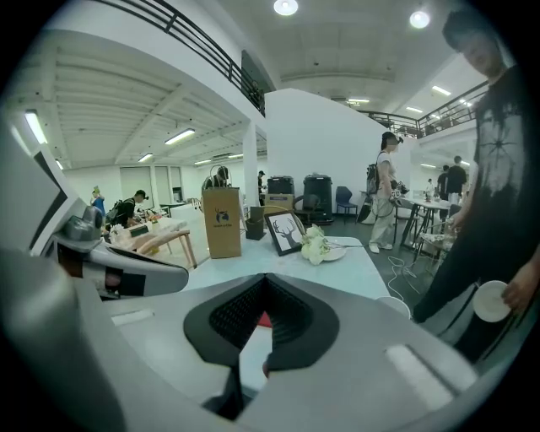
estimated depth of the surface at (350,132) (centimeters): 238.0
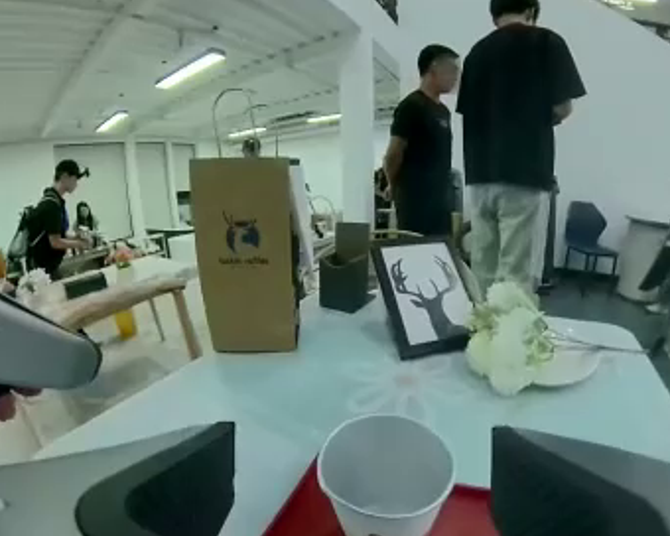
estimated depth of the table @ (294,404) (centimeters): 31.4
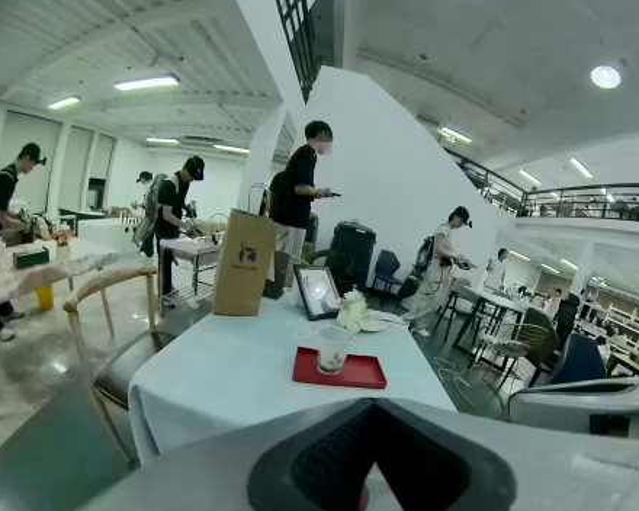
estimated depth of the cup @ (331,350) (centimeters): 39.3
